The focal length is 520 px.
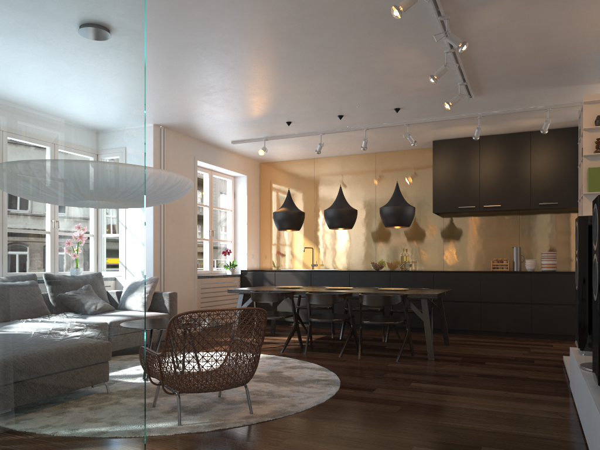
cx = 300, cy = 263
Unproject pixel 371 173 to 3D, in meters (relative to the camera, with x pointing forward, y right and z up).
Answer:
(8.42, 1.16, 1.47)

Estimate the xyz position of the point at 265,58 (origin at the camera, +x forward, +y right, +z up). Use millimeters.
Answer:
(4553, -301, 1802)

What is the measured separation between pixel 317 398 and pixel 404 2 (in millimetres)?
2691

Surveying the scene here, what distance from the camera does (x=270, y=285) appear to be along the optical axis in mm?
8378

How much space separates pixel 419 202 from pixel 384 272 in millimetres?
1331

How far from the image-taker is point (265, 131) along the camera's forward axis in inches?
278

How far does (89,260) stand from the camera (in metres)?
2.47

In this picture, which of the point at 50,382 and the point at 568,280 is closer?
the point at 50,382

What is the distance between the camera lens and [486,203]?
23.8 ft

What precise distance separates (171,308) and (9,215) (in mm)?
3499

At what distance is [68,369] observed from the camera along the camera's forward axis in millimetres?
2526

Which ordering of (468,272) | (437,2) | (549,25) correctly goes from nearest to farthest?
(437,2) → (549,25) → (468,272)

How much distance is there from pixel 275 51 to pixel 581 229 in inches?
110

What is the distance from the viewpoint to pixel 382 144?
782cm

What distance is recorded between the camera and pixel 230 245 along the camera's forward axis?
18.0m

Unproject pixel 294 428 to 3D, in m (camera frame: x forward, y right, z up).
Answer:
(3.10, -0.03, -0.99)

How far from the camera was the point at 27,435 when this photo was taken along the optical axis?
264 cm

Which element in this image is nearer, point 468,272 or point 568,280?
point 568,280

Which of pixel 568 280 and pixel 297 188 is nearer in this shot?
pixel 568 280

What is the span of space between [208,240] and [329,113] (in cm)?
304

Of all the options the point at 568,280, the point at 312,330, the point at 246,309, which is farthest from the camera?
the point at 312,330

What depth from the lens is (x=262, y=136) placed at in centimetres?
735

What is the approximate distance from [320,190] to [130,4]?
6514 millimetres
